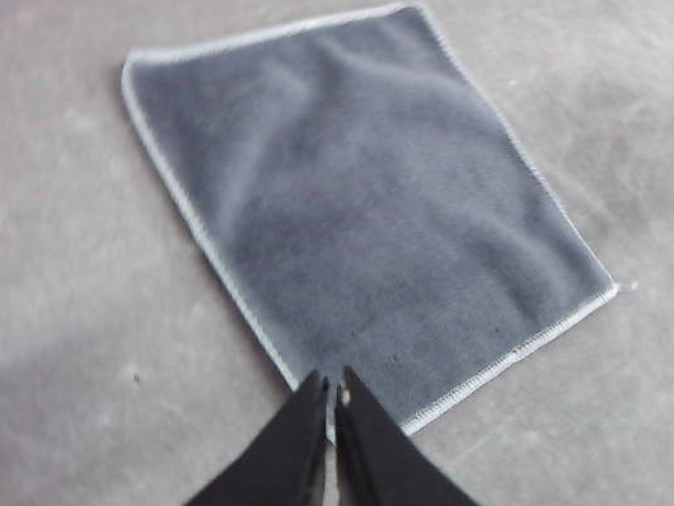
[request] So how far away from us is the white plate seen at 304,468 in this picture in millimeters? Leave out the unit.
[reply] No white plate visible
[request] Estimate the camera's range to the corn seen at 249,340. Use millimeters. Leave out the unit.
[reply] Not in frame
